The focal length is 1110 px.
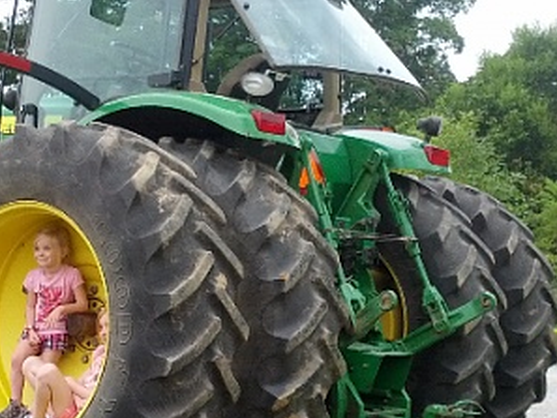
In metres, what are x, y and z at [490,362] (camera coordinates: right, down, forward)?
(1.04, 0.76, 5.63)

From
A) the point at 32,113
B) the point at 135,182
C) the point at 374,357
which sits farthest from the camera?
the point at 32,113

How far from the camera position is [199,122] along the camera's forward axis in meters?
4.93

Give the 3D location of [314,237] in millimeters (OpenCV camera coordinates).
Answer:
(139, 112, 4462)

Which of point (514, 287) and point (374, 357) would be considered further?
point (514, 287)

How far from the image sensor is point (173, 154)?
14.9ft

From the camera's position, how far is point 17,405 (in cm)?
475

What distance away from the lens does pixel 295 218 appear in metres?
4.46

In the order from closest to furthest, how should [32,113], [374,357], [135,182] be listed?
1. [135,182]
2. [374,357]
3. [32,113]

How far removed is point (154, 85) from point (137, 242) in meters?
1.43

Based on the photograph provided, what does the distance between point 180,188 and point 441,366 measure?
6.42ft

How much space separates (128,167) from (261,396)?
102 cm

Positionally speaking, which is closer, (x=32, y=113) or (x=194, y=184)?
(x=194, y=184)

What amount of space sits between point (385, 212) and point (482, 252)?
2.20 feet

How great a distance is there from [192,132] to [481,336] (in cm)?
180

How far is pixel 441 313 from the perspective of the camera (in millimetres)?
5268

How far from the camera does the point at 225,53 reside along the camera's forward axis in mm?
5589

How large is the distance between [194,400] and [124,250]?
62cm

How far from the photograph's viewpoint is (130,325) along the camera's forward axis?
13.6 feet

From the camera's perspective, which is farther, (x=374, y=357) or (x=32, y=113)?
(x=32, y=113)

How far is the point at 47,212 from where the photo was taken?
459 centimetres

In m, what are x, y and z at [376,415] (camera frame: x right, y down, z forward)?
(0.43, 0.92, 5.05)

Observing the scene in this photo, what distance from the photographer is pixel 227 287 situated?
13.7ft
